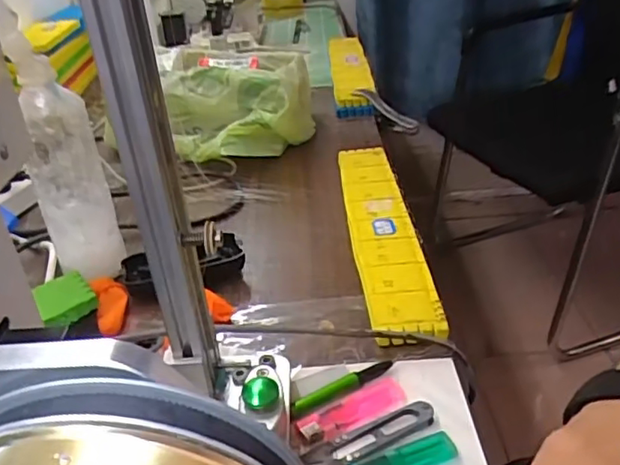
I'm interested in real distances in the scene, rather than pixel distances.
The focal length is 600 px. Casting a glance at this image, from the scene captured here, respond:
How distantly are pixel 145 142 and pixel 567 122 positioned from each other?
46.34 inches

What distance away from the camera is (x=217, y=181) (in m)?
0.72

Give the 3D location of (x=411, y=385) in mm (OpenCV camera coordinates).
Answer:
(72, 109, 429)

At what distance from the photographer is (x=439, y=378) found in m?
0.44

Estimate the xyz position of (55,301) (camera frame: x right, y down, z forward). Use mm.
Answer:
(-214, 58, 495)

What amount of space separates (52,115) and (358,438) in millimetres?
349

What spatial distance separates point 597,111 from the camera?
127.8 cm

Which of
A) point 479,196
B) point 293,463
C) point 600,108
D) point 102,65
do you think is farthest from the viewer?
point 479,196

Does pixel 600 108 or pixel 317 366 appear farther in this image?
pixel 600 108

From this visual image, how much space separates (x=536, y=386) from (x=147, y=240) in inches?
44.71

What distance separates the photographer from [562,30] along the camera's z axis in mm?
1329

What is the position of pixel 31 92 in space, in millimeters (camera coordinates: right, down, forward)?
(-230, -115, 485)

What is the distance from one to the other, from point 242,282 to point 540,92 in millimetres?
1015

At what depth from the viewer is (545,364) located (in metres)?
1.28

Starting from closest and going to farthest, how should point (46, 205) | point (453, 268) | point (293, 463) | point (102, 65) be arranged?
point (293, 463) < point (102, 65) < point (46, 205) < point (453, 268)

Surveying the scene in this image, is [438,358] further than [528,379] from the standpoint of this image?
No

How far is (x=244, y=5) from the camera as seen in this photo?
1.02 m

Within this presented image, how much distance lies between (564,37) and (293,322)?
1.13 metres

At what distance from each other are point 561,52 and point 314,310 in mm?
1108

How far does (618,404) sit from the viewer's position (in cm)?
26.9

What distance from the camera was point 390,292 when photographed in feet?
1.66

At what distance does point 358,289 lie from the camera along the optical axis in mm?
538
